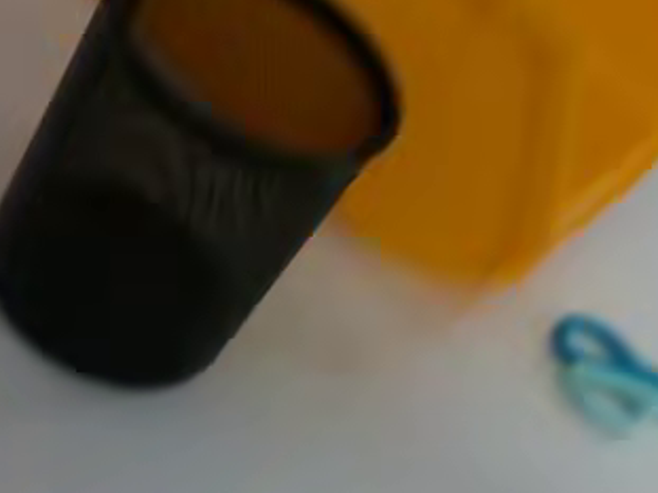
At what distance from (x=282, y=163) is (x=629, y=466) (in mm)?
215

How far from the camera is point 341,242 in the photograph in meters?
0.46

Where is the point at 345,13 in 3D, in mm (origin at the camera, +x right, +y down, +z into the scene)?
(4, -63, 357)

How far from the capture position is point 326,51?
0.36 metres

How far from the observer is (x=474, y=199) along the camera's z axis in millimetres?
428

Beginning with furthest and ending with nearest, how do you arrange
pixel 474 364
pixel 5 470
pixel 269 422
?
1. pixel 474 364
2. pixel 269 422
3. pixel 5 470

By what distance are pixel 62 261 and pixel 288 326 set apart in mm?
97

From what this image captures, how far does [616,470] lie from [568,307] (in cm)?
7.4

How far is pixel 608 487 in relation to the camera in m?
0.45

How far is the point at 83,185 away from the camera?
0.33m

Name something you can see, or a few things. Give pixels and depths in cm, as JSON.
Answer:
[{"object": "bin", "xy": [500, 22], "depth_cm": 39.5}, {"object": "holder", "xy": [183, 168], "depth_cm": 31.4}]

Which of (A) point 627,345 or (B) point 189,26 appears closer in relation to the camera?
(B) point 189,26

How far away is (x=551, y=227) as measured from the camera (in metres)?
0.42

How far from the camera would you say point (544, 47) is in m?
0.39

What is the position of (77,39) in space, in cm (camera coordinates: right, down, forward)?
(-8.9, -7.4, 46.0)

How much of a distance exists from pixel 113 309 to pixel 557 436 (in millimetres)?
179

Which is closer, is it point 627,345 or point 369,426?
point 369,426

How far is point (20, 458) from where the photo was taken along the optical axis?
1.090 feet
